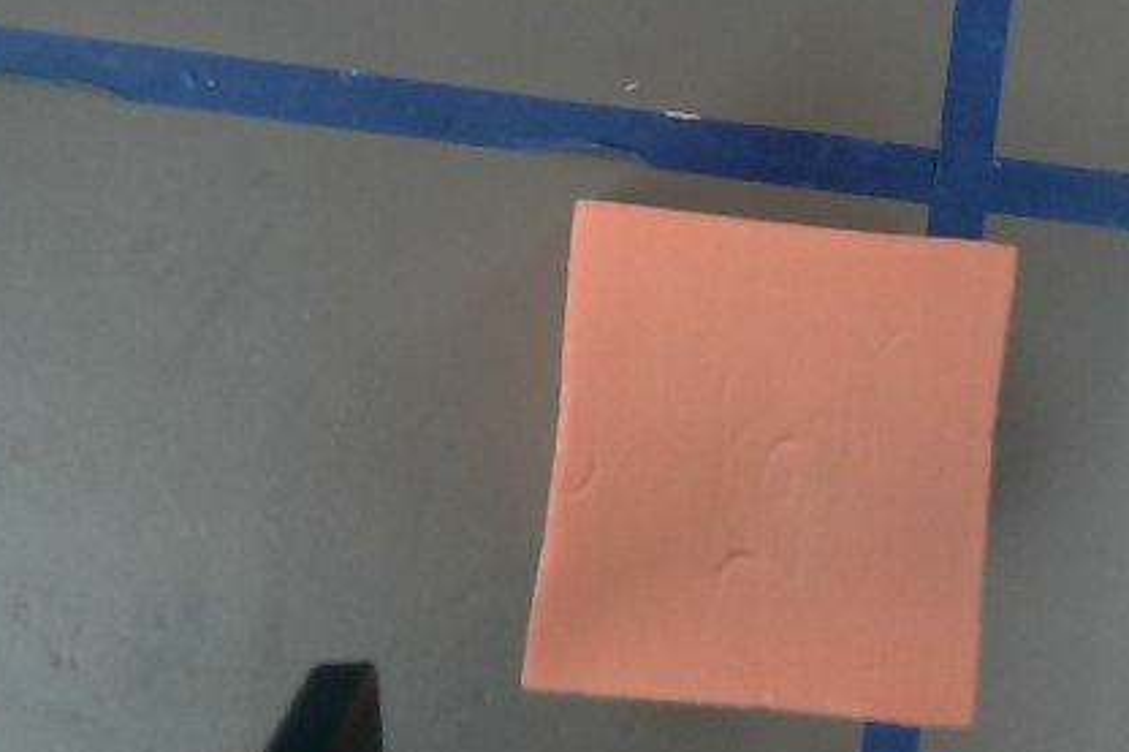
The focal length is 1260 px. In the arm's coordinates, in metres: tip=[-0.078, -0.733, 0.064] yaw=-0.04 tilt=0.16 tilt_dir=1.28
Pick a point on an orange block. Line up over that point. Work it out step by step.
Orange block: pixel (772, 460)
Going straight down, the gripper lands at: (756, 687)
Offset right in the picture ≈ 0.003 m
Offset up in the picture ≈ 0.029 m
Picture right, in the arm's axes = (cos(yaw), sin(yaw)) = (cos(-0.04), sin(-0.04)) = (0.999, -0.040)
Picture up, in the arm's axes = (-sin(yaw), cos(yaw)) = (0.040, 0.999)
Move = offset right · picture right + offset up · picture up = 0.003 · (0.999, -0.040) + 0.029 · (0.040, 0.999) = (0.004, 0.029) m
Goal = tip + move = (-0.078, -0.733) + (0.004, 0.029) = (-0.074, -0.704) m
Distance to move = √(0.004² + 0.029²) = 0.029 m
Lined up already (within 0.02 m)? 0.029 ≥ 0.02, so no
